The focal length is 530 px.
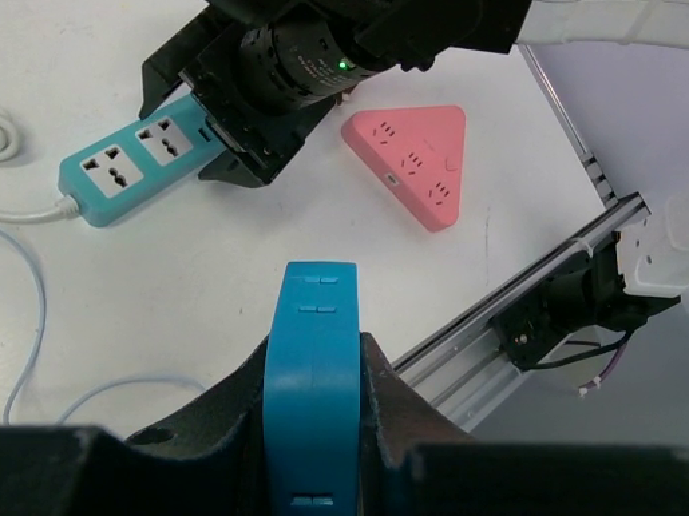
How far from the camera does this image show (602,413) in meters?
0.61

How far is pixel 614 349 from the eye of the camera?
592 mm

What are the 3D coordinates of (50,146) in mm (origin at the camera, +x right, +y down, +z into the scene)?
(-228, -86, 408)

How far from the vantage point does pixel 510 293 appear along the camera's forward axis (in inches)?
23.40

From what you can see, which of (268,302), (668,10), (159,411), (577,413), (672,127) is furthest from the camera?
(672,127)

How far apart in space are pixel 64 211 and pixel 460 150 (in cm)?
38.3

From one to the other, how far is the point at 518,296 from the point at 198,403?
554 millimetres

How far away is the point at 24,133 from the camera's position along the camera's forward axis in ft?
1.32

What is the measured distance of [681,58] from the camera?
671mm

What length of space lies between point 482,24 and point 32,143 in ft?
1.13

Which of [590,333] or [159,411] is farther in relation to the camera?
[590,333]

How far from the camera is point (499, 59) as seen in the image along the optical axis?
713 millimetres

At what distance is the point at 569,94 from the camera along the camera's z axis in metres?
0.80

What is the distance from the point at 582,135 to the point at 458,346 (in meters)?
0.46

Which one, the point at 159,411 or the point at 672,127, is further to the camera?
the point at 672,127

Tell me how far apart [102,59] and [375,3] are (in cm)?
31.7

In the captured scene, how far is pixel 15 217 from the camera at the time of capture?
1.251 ft

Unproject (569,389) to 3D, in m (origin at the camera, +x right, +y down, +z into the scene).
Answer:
(0.261, 0.153, 0.599)

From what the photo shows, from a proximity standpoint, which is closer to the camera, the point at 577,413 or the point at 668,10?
the point at 668,10

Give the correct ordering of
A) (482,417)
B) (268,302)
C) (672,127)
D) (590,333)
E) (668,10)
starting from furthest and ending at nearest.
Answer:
(672,127) → (590,333) → (482,417) → (268,302) → (668,10)

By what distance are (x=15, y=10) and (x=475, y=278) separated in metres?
0.49

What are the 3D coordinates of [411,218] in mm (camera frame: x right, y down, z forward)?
(71, -42, 560)

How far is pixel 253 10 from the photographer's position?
0.25m
